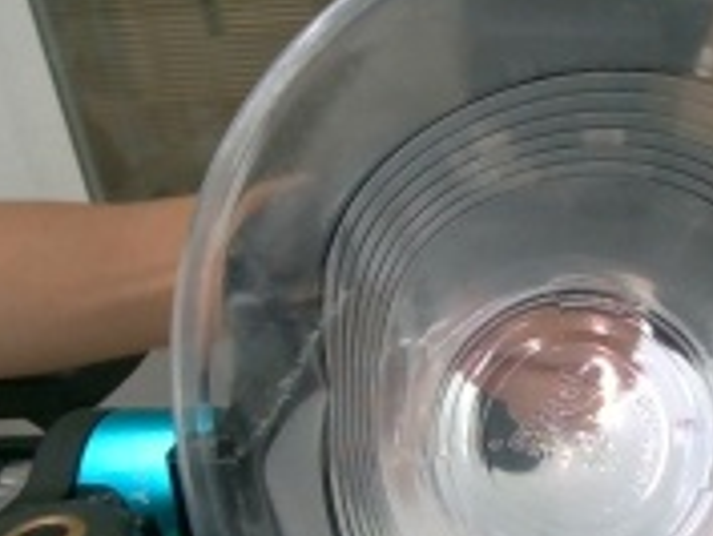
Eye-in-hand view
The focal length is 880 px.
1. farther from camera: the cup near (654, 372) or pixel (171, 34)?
pixel (171, 34)
